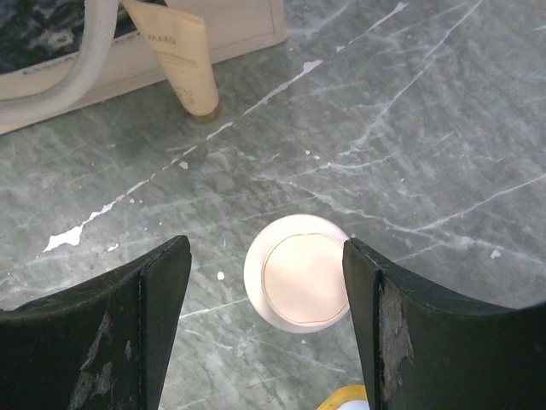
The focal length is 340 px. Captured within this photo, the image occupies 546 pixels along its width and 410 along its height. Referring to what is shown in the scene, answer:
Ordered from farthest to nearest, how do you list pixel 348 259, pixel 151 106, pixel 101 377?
pixel 151 106, pixel 348 259, pixel 101 377

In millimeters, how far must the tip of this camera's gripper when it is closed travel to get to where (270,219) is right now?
174

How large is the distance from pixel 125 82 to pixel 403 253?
0.319 meters

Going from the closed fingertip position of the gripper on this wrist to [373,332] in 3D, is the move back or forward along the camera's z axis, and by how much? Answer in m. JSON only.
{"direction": "back", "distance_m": 0.048}

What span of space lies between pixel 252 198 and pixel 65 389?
0.859 ft

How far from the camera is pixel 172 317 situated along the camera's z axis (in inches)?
4.99

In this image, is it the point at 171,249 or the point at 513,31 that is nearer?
the point at 171,249

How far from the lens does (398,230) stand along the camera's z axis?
32.6 cm

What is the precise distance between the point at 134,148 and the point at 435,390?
32.7cm

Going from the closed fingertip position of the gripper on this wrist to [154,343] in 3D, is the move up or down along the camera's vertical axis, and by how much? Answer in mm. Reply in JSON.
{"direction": "down", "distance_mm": 29}

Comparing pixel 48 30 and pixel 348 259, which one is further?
pixel 48 30

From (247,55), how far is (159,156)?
13.7 cm

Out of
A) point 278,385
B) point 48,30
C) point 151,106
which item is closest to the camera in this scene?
point 48,30

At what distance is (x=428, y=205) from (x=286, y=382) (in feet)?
0.707

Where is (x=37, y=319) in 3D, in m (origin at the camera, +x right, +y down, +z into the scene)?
(-0.041, 0.020, 0.057)

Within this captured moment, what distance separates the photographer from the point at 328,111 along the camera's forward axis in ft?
1.113

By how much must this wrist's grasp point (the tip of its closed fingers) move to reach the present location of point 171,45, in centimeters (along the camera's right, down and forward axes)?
(-6.8, -12.1, 7.2)

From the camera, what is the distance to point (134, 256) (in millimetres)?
315

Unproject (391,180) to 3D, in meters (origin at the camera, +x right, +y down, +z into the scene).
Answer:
(0.111, -0.022, 0.332)

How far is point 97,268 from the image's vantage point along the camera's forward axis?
312 mm

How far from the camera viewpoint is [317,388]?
30.4 centimetres

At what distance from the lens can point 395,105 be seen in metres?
0.342

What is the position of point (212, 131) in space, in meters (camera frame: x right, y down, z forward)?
(-0.066, -0.070, 0.333)

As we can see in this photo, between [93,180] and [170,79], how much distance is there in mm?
136

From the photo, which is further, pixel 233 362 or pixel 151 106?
pixel 151 106

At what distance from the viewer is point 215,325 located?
1.013 feet

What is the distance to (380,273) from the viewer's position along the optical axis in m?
0.098
